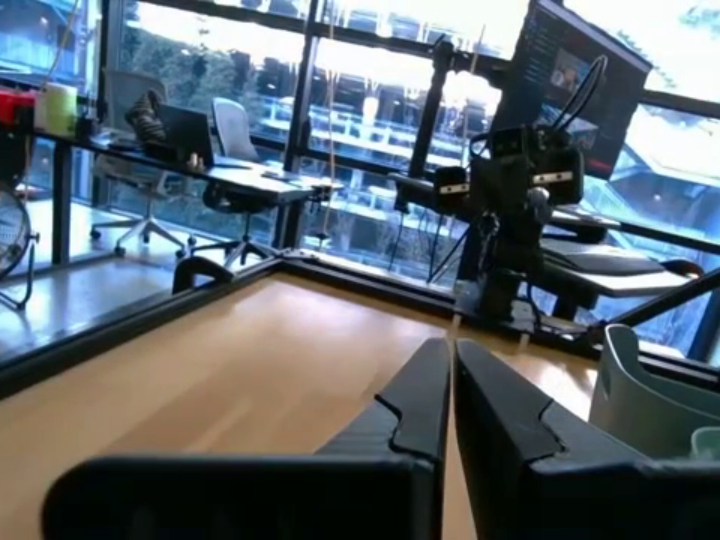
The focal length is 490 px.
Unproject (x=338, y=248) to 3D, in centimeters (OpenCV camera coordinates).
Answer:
(-16.5, -17.2, 390.7)

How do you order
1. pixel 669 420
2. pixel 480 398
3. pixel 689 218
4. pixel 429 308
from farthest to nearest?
pixel 689 218 > pixel 429 308 > pixel 669 420 > pixel 480 398

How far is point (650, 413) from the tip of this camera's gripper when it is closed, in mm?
315

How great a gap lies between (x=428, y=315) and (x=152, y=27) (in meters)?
4.090

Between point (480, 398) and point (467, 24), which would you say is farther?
point (467, 24)

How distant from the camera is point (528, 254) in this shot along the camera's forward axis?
0.708 meters

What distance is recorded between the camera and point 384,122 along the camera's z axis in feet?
11.973

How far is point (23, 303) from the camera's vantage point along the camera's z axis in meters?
2.364

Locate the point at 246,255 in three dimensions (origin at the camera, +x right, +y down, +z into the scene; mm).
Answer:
(-775, -98, 3440)

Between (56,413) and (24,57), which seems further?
(24,57)

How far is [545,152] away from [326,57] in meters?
3.405

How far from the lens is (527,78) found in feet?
3.808

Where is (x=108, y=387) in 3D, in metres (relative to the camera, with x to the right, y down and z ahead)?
(-0.214, 0.101, 0.432)

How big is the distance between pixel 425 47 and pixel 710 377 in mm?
3279

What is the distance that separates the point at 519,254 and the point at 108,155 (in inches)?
78.49

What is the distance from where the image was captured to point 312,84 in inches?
146.29

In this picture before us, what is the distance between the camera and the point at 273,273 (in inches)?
32.01

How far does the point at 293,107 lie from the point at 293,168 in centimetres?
45.3

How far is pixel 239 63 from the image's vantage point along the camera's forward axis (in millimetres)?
3813

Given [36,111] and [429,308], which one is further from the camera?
[36,111]

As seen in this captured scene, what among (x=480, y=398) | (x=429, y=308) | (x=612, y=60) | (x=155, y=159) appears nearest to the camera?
(x=480, y=398)

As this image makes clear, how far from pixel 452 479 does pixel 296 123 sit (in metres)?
3.587

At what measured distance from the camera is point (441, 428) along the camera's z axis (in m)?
0.066

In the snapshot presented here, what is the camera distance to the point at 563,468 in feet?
0.168

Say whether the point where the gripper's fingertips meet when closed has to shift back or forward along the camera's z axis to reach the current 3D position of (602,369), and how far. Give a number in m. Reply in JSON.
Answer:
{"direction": "forward", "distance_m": 0.329}

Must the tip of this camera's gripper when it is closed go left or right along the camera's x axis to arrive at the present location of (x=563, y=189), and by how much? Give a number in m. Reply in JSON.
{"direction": "right", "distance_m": 0.216}

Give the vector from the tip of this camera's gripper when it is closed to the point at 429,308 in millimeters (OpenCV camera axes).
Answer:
(93, 41, 665)
